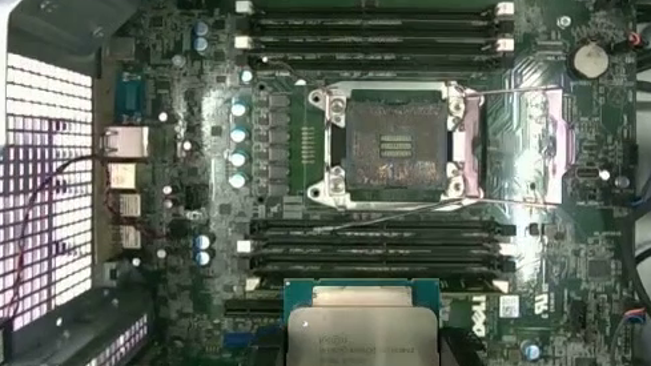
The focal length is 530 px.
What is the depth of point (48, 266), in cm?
23.3
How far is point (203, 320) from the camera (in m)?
0.31
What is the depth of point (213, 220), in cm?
31.4
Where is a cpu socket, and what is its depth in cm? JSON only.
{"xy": [400, 139], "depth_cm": 31.0}
